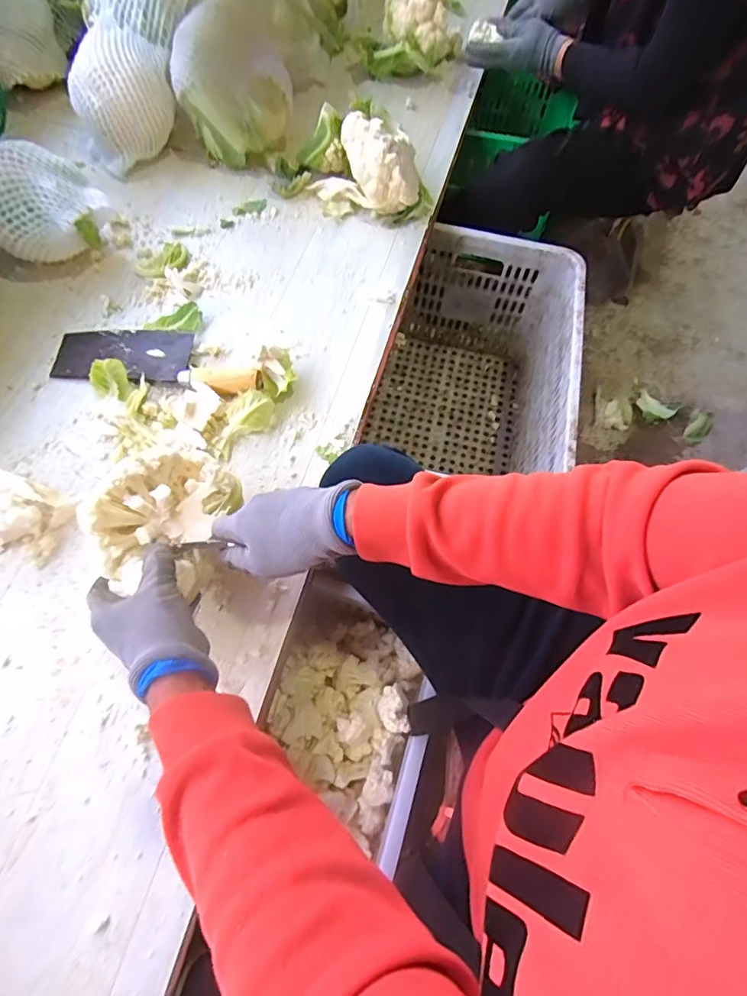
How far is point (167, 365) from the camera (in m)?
0.631
